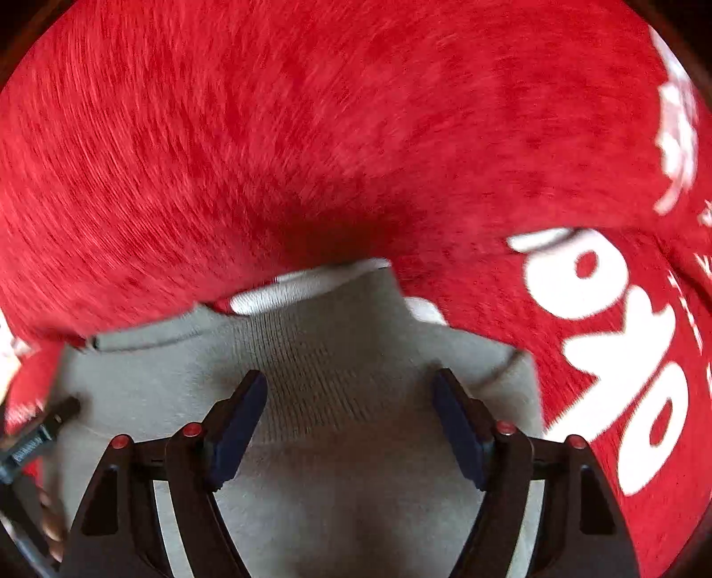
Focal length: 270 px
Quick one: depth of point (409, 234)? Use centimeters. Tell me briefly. Looks like 14.9 cm.
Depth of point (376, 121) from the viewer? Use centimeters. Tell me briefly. The depth is 9.1 cm.
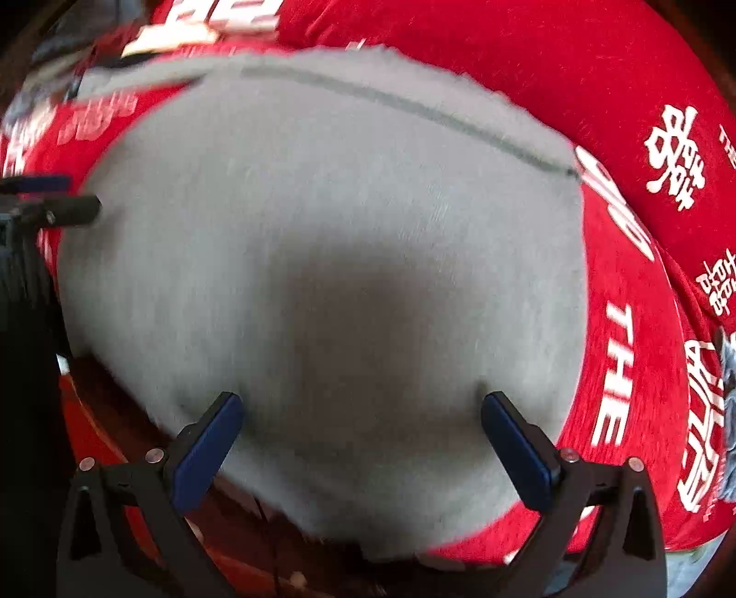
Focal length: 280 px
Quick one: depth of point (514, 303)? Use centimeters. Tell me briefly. Looks like 13.3 cm.
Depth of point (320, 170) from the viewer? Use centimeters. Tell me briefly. The depth is 15.2 cm.
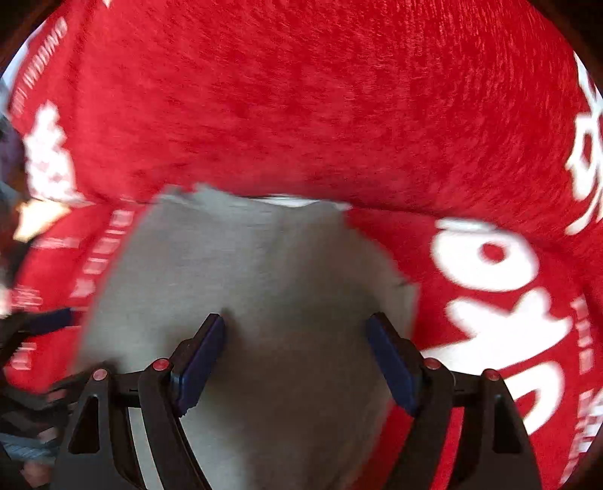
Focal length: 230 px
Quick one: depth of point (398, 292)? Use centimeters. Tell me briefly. Looks like 14.9 cm.
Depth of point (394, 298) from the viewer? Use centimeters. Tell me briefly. The depth is 14.7 cm.
